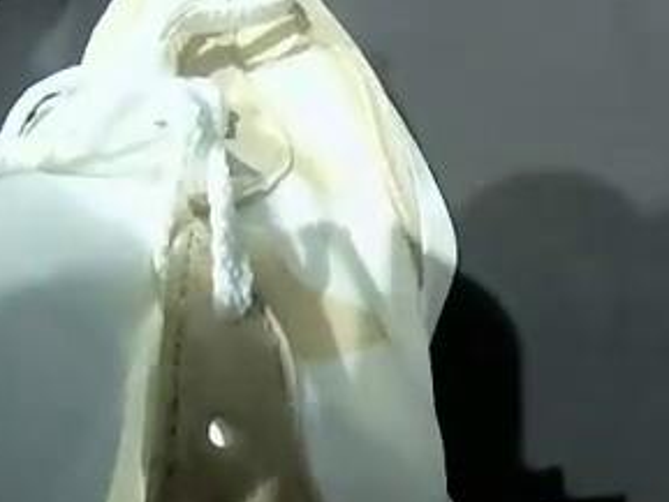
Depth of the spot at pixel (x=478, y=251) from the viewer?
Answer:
Depth: 15.1cm.
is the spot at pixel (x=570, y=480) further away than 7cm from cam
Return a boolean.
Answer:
true
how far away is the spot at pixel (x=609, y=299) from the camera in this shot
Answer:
It's 13.7cm away.
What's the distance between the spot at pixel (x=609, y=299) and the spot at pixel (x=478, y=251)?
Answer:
~4.6cm
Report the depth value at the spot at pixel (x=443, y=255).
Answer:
Depth: 15.0cm.
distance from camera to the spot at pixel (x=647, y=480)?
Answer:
Somewhere near 12.2cm.
